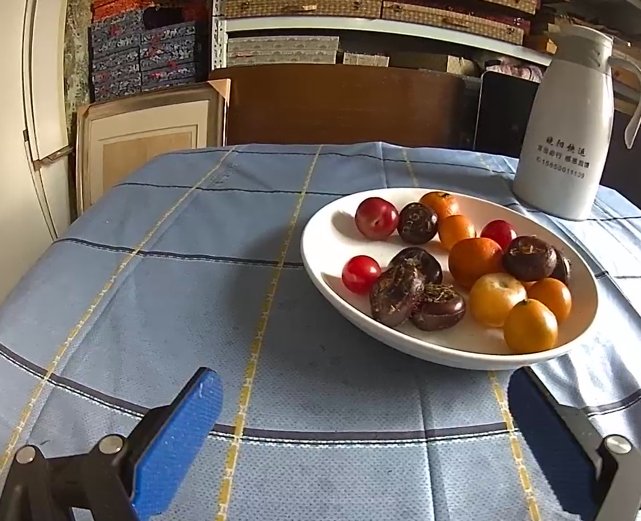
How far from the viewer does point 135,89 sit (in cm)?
115.4

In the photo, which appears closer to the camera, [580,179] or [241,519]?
[241,519]

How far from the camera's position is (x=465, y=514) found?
129mm

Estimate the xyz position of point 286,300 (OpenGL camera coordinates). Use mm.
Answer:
(-27, -31, -273)

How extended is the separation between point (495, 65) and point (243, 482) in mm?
1429

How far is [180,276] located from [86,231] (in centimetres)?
18.3

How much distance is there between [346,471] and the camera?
0.157m

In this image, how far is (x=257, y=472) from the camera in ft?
0.510

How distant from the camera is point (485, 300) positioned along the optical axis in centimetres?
21.7

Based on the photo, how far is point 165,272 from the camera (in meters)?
0.302

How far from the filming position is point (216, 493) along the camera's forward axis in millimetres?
143

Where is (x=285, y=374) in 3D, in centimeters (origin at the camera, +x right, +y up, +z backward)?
(-2.3, -7.1, -21.3)

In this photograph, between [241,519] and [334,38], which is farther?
[334,38]

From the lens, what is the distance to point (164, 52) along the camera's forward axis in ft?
3.575

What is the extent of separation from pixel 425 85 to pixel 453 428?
118.3 centimetres

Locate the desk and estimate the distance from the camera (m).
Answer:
[347,469], 0.158 m

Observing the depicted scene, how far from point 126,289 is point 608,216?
68.3 cm

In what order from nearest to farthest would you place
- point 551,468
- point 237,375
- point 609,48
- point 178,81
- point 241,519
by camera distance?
point 551,468 < point 241,519 < point 237,375 < point 609,48 < point 178,81
